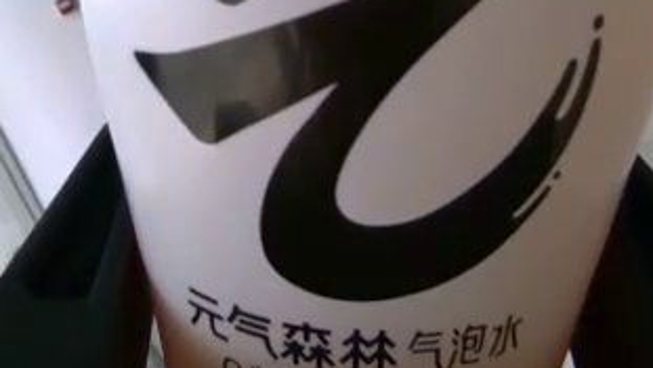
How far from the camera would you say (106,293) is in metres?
0.081

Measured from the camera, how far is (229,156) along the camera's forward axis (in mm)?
67

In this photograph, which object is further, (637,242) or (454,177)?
(637,242)

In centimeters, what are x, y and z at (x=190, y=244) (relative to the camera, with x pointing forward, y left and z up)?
(7.6, 1.5, -0.7)

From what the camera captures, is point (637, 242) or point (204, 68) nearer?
point (204, 68)

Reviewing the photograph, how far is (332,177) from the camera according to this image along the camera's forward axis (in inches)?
2.59

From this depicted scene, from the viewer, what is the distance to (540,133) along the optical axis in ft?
0.215

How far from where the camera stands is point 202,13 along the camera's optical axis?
59 mm

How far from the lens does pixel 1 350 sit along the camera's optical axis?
0.240 ft

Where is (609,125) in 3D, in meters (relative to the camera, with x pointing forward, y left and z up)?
(0.069, -0.028, 0.006)

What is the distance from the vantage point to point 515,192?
2.71 inches

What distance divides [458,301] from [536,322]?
0.043 feet

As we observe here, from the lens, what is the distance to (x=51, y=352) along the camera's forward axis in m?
0.073

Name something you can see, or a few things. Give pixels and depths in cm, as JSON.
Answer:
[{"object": "bottle", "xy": [389, 118], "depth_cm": 6.2}]

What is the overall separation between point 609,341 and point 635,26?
44 mm
